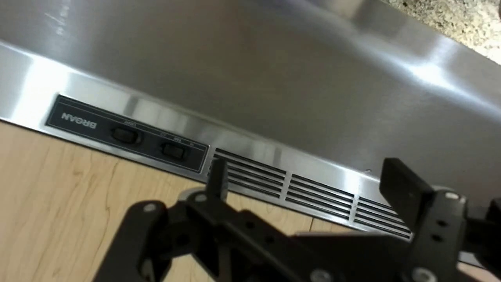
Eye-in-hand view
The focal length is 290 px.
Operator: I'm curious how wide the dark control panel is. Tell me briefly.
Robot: Around 3.1 cm across.
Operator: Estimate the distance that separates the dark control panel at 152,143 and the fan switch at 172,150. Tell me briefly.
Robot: ~2.2 cm
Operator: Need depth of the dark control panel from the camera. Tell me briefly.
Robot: About 28.4 cm.
